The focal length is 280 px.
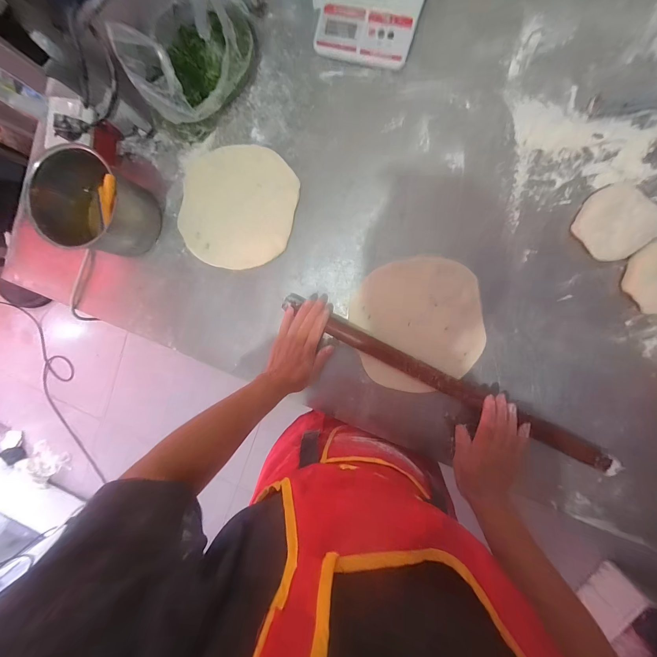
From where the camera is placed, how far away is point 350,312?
47.8cm

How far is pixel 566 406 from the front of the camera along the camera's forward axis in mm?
440

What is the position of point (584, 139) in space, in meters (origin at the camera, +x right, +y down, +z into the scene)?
(0.383, -0.283, 0.416)

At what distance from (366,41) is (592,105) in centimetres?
35.2

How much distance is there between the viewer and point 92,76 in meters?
0.423

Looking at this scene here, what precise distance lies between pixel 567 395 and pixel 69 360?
6.579 ft

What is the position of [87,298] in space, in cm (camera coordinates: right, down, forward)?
(-47.7, -5.9, 54.9)

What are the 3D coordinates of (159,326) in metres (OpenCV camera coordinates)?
(-0.318, -0.003, 0.520)

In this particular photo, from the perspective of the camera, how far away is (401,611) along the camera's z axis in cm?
34.1

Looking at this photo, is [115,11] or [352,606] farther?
[115,11]

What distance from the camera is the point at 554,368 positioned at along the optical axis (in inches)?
17.42

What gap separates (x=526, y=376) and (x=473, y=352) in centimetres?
9.2

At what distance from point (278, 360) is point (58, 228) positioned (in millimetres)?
429

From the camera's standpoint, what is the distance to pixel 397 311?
18.25 inches

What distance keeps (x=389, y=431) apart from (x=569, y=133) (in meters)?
0.549

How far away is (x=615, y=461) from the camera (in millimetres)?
412

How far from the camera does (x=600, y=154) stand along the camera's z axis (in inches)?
16.32

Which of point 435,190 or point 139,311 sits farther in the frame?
point 139,311

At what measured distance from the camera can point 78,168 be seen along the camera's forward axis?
1.531 ft

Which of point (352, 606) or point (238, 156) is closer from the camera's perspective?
point (352, 606)

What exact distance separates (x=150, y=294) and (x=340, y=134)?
44.3 centimetres
